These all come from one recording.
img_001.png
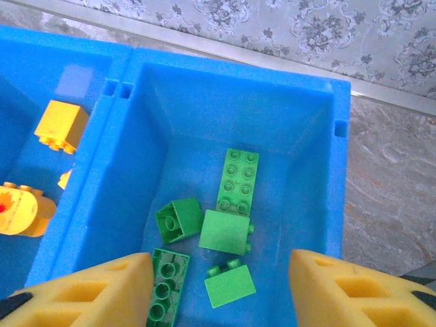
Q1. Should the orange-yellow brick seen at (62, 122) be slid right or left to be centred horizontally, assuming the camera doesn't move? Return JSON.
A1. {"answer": "right"}

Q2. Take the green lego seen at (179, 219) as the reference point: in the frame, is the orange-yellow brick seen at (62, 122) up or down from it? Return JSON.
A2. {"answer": "up"}

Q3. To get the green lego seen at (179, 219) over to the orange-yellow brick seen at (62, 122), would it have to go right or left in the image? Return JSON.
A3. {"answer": "left"}

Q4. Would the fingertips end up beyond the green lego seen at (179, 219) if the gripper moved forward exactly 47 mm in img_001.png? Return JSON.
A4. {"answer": false}

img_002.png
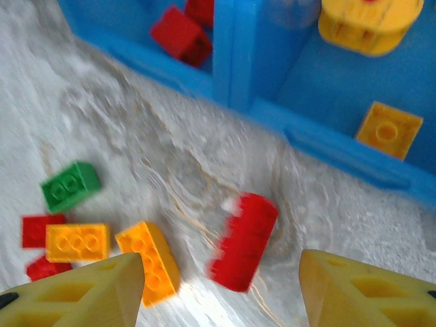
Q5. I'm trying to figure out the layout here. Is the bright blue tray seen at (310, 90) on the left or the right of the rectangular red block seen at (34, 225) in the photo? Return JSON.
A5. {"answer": "right"}

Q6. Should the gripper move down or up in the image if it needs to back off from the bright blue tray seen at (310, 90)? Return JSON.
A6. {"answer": "down"}

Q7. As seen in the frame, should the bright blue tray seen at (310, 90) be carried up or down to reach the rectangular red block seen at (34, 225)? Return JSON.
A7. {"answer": "down"}

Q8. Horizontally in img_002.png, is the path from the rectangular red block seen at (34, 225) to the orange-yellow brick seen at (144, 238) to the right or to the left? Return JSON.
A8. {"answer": "right"}

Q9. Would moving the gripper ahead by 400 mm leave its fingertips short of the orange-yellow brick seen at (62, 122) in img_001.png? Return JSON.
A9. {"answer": false}

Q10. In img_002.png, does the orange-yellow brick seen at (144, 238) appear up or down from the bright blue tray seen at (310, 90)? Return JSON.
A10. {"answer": "down"}

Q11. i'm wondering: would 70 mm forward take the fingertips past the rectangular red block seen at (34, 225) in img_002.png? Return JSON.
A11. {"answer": false}

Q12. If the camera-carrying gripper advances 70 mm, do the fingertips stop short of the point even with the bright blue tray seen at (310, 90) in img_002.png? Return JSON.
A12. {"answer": true}

